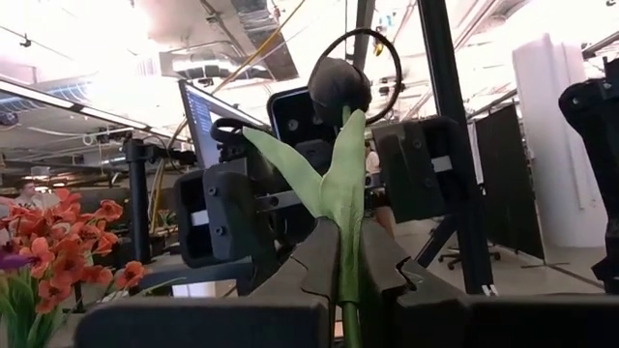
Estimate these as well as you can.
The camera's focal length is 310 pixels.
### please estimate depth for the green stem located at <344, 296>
Roughly 0.088 m

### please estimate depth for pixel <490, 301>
Roughly 0.035 m

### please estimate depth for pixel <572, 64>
Roughly 3.146 m

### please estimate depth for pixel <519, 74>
Roughly 3.468 m

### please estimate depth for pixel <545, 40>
Roughly 3.201 m

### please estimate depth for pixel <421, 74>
Roughly 4.070 m

